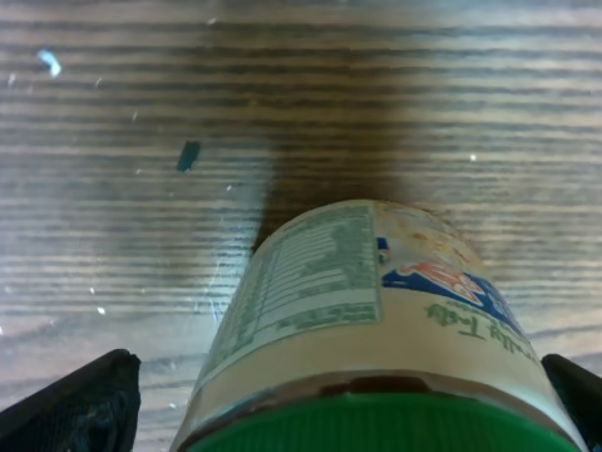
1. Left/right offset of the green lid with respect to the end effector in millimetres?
3 millimetres right
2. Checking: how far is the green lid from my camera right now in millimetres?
roughly 49 millimetres
